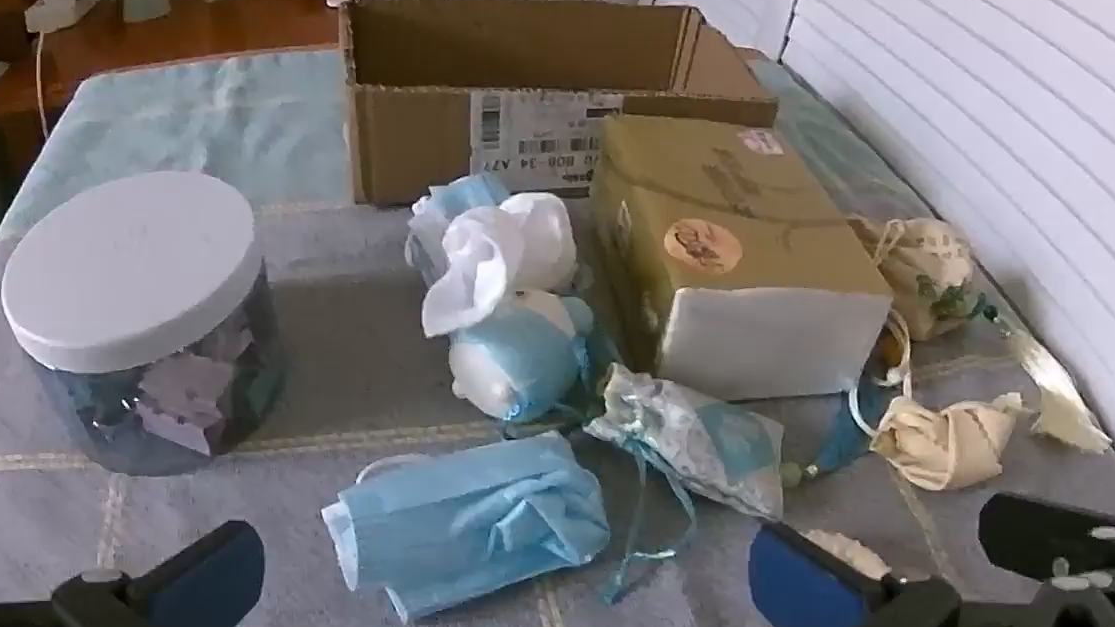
- Is the list [the blue drawstring pouch @ column 682, row 447, the white-lidded jar] already sorted by image x from largest to smallest, with x growing rightward?
= yes
- Would sliding the white-lidded jar a little rightward in the image bring it nearer to the cream pouch @ column 952, row 447?
= yes
- Were the blue drawstring pouch @ column 682, row 447 swapped with the crumpled blue face mask, would the blue drawstring pouch @ column 682, row 447 move toward the left side of the frame?
= yes
- If the crumpled blue face mask slid steadily rightward across the picture while the cream pouch @ column 952, row 447 stayed put, would their side-to-side gap shrink at first?
= yes
